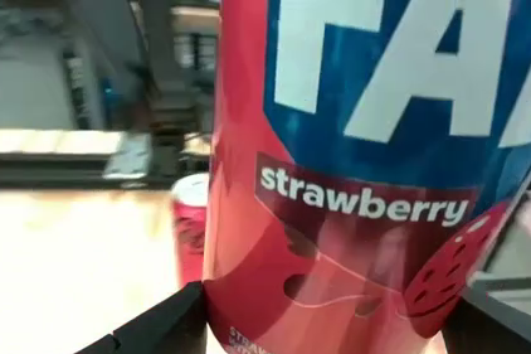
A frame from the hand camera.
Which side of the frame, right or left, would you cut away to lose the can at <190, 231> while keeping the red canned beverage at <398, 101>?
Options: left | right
left
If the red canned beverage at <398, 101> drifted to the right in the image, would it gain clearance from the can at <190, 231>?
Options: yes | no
yes
